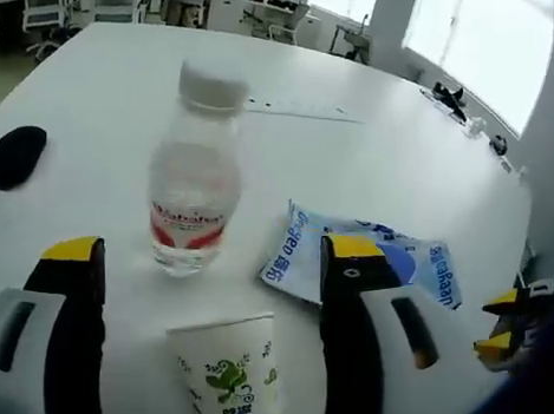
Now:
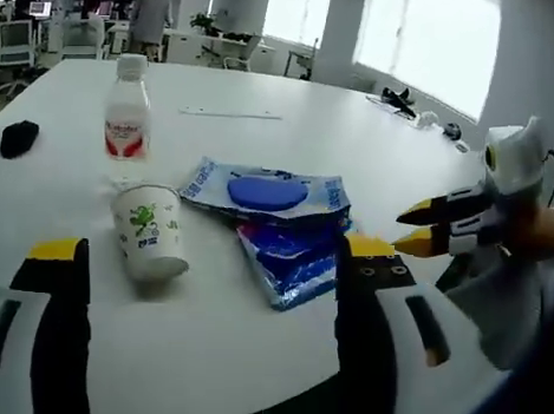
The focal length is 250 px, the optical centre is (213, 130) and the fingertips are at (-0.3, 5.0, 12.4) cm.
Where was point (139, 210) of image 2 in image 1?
[222, 367]
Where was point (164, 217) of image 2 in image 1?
[261, 370]
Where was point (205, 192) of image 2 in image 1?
[294, 267]
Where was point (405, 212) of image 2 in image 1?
[492, 302]
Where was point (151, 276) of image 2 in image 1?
out of view
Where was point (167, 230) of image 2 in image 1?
[264, 388]
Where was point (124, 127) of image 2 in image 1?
[192, 218]
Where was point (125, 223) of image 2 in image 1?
[198, 380]
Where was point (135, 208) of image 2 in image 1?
[214, 362]
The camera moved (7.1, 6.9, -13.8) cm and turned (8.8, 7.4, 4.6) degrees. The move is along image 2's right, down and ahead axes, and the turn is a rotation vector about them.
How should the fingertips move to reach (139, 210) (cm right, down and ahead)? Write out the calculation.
In image 1: (222, 367)
Lens distortion: too large to triangulate
Depth ~ 20.8 cm
Right of the camera ~ -6.5 cm
Down from the camera ~ 7.2 cm
From the fingertips = (right, down, depth) - fingertips = (-6.5, 7.2, 20.8) - (-0.3, 5.0, 12.4) = (-6.2, 2.2, 8.4) cm
If I closed now, would that point be between the fingertips? no
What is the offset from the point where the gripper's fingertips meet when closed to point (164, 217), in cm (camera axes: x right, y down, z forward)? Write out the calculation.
In image 1: (261, 370)
Lens distortion: too large to triangulate
Depth ~ 20.7 cm
Right of the camera ~ -4.3 cm
Down from the camera ~ 7.7 cm
From the fingertips = (right, down, depth) - fingertips = (-4.3, 7.7, 20.7) - (-0.3, 5.0, 12.4) = (-4.0, 2.7, 8.3) cm
If I closed now, would that point be between the fingertips? no
